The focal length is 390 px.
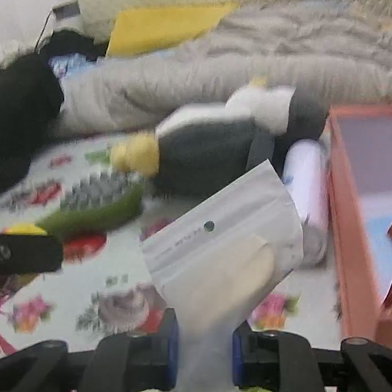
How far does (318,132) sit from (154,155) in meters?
0.257

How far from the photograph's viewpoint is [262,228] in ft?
0.577

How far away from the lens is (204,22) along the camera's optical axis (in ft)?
5.810

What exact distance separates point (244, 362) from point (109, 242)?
16.22 inches

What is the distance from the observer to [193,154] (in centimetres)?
46.5

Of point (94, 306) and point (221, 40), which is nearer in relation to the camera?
point (94, 306)

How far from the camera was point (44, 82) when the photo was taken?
76.6cm

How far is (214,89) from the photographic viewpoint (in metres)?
0.761

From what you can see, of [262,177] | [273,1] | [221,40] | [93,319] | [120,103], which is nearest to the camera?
[262,177]

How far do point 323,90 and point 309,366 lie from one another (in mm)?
704

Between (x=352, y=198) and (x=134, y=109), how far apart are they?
625 millimetres

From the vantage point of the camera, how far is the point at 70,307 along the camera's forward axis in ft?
1.301

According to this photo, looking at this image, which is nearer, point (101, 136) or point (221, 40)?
point (101, 136)

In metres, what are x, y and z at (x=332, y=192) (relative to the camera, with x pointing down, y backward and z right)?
(-0.006, -0.433, 0.159)

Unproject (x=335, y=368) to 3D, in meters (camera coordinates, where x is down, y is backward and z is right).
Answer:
(0.044, -0.089, 0.036)

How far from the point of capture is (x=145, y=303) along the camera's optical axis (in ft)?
1.268

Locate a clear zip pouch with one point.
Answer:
(225, 246)

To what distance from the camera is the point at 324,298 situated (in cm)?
35.3
